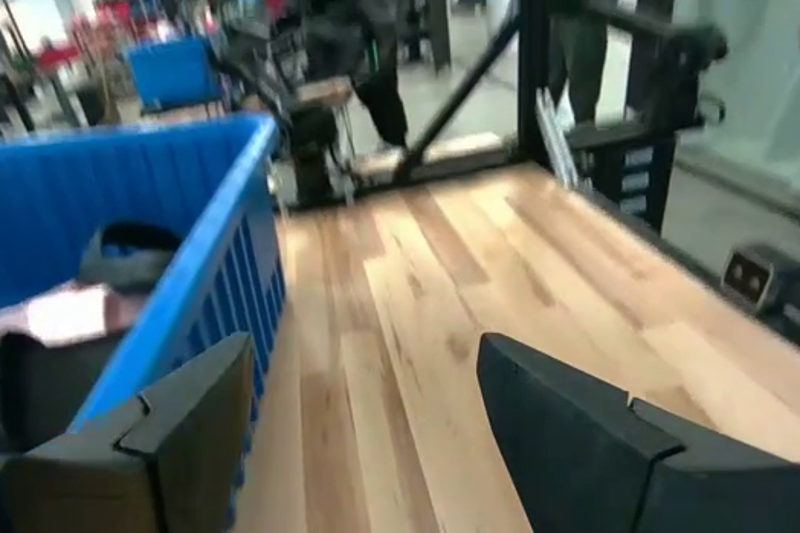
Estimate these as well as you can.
Operator: Is the gripper going to be short of the point at x=130, y=245 even after moving 0.8m in the direction it points? (Y/N)
Robot: N
Operator: Work out how far left or right the point at x=130, y=245 is from the claw.
Robot: Around 0.215m to the left.
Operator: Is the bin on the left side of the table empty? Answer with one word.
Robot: No
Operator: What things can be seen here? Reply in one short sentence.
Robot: There are dark gripper fingers, blue plastic bins, a wooden tabletop, a black frame, a small box-like fixture on the table's edge, and people in the background.
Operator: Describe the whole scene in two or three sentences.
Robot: A gripper with two dark fingers is held over a wooden tabletop made of light and darker strips. A blue plastic bin with dark items and something pale pink inside stands on the left, and a black frame runs along the far side. The background is a blurry, cluttered indoor workspace with people standing in it.
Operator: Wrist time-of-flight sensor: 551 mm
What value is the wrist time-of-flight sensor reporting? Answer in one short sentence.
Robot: The wrist time-of-flight sensor reports 551 mm.
